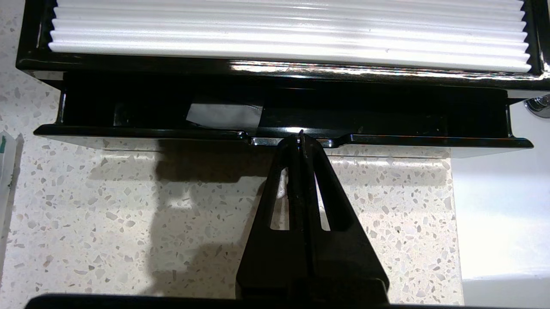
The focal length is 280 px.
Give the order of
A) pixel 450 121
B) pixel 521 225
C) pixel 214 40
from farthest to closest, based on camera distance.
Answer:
pixel 521 225, pixel 450 121, pixel 214 40

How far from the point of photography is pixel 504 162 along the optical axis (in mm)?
350

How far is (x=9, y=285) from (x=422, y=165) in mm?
267

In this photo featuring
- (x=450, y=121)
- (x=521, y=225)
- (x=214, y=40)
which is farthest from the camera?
(x=521, y=225)

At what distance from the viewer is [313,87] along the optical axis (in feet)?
0.420

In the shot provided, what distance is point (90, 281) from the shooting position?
0.165m

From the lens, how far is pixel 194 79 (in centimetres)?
11.9

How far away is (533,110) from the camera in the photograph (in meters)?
0.363

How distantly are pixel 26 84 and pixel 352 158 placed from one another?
8.55 inches

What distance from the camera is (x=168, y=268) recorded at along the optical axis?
16.9 centimetres

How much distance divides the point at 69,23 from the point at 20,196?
0.117 meters

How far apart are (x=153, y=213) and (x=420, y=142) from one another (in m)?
0.155

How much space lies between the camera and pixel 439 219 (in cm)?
18.7

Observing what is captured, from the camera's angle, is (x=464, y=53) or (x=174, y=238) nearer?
(x=464, y=53)

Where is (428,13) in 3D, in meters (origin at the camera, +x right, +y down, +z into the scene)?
(0.070, -0.067, 0.128)

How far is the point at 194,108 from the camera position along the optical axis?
6.14 inches

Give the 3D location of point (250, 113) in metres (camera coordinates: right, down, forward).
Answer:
(-0.015, -0.026, 0.161)

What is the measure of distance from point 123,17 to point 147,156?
0.278 feet

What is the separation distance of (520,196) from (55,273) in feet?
1.522

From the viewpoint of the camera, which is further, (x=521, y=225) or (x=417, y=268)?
(x=521, y=225)

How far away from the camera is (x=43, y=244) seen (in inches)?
6.50

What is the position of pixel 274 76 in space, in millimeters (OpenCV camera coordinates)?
(-1, -34, 117)

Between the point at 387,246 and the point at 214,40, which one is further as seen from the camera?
the point at 387,246
